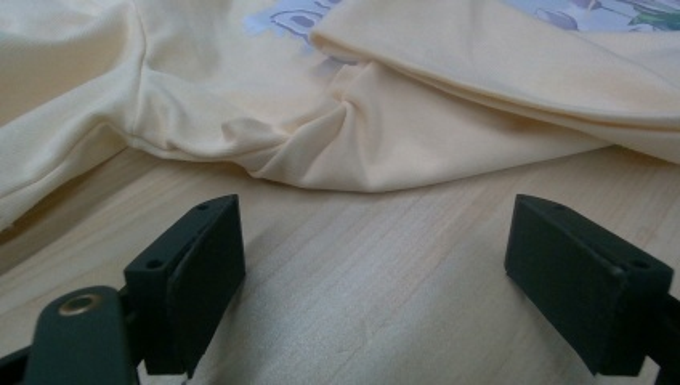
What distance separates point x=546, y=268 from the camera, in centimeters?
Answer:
Close to 7cm.
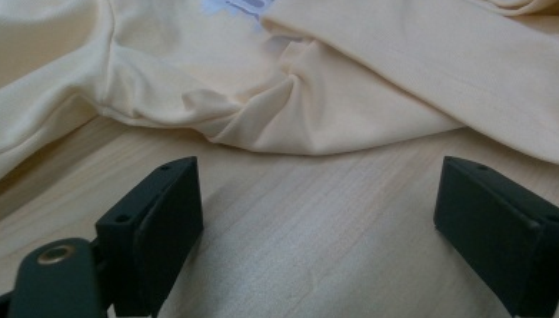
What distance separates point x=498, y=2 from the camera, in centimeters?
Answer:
Close to 16cm.
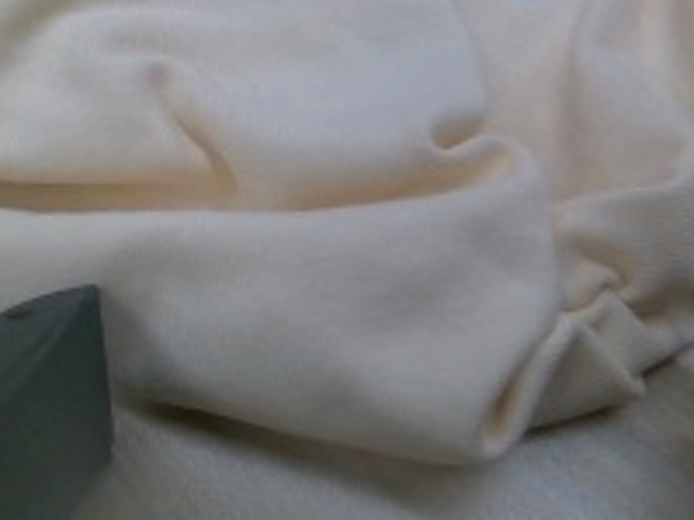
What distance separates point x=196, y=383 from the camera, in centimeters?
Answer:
Close to 9cm.
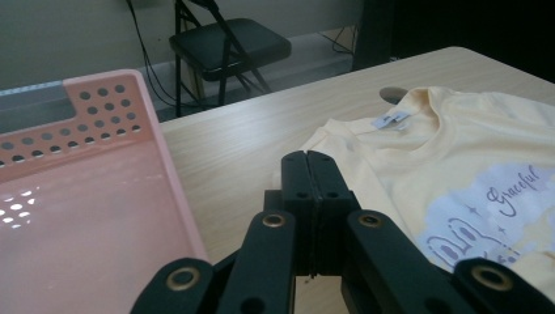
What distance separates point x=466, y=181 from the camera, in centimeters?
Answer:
Close to 28cm.
